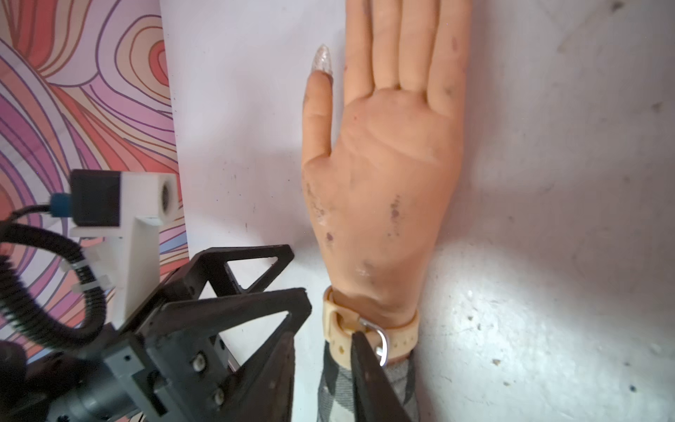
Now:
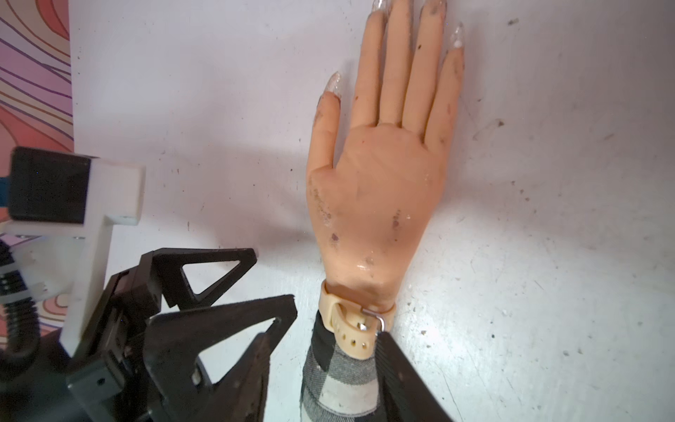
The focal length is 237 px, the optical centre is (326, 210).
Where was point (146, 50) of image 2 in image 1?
[207, 76]
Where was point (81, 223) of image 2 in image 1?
[118, 225]
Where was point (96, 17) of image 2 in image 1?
[179, 61]
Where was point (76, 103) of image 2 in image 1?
[177, 135]
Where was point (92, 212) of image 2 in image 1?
[125, 215]
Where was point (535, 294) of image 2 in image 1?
out of view
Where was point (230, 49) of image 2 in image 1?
[260, 49]
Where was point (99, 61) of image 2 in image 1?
[183, 96]
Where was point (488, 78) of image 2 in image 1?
out of view
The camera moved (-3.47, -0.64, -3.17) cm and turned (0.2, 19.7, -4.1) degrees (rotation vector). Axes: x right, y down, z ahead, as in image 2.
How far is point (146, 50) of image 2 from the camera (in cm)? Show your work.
Same point in image 1: (207, 76)
Lens distortion: small, but non-square pixels can throw off triangulation
Depth by eye ≈ 29.2 cm
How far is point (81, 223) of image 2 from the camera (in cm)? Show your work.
Same point in image 1: (118, 225)
Lens distortion: small
With the camera's turn undone = (118, 225) rotated by (-0.2, -19.7, 4.1) degrees = (-102, 207)
Shift in x = -102 - 81 = -183 px
Pixels from centre = -102 - 326 = -428 px
Depth = (focal length × move right - pixels from centre × move ahead) / shift = (237 × (-3.47) - (-428) × (-3.17)) / (-183) = (-822.39 - 1356.76) / (-183) = -2179.15 / (-183) = 11.9 cm
